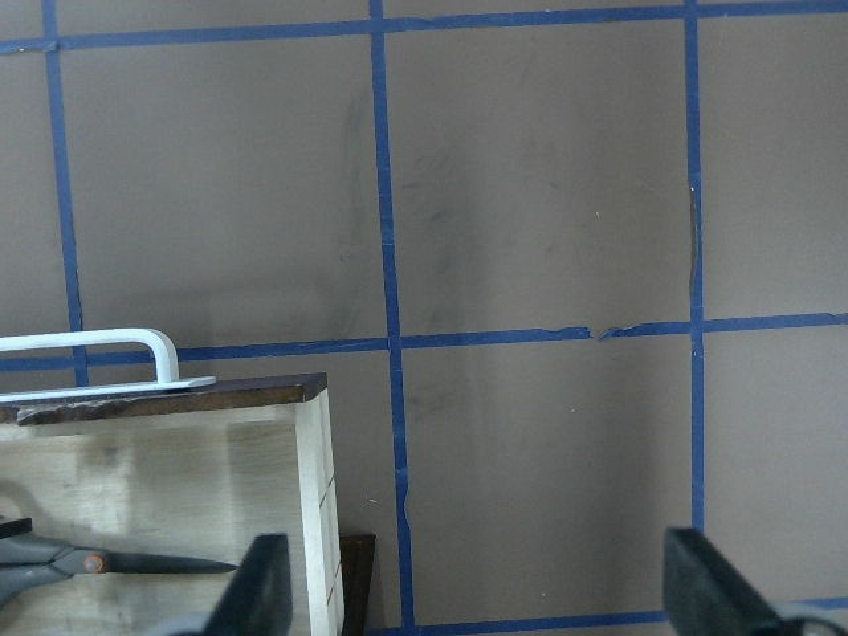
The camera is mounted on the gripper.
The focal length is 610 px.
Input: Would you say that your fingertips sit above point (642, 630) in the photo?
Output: Yes.
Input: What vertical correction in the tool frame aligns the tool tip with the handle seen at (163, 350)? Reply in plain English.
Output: A correction of 0.025 m up.
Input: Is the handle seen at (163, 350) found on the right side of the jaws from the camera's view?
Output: no
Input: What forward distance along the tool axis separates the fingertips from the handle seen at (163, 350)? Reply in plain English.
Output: 0.173 m more.
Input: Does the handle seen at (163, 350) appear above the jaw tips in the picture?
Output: Yes.
